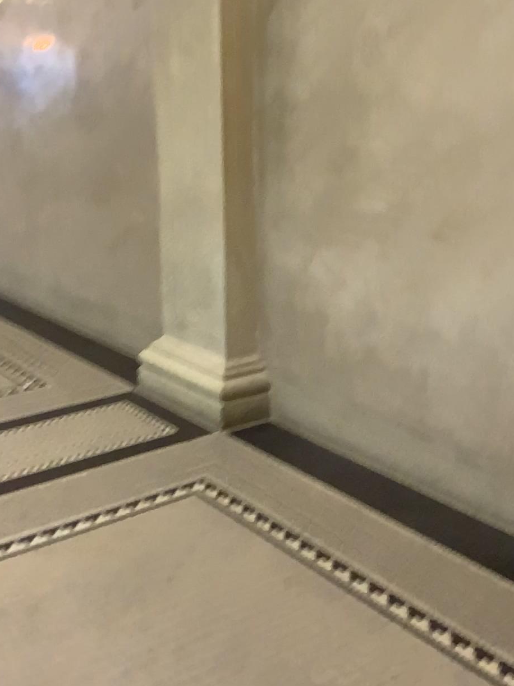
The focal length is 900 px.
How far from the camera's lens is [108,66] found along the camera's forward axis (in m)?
4.70

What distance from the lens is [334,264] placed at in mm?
3544

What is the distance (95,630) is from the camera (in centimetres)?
255

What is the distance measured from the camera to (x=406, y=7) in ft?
9.87

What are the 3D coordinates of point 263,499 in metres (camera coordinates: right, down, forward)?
(0.02, 0.58, 3.35)

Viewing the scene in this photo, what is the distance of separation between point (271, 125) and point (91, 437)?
1.55 meters

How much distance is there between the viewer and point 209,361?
13.3 ft

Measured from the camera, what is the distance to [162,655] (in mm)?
2437

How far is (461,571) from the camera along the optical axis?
285 centimetres

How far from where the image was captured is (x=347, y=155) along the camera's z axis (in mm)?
3377

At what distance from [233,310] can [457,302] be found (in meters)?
1.24

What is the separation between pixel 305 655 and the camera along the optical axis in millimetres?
2439

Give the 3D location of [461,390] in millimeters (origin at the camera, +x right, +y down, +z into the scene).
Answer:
(711, 165, 3133)

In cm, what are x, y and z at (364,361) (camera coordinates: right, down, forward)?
(42, 7, 351)

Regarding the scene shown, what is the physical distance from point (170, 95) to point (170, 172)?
0.33m

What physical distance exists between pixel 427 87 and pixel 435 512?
1493 mm

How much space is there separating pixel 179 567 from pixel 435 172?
156cm

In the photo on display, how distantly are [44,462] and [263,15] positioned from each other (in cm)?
203
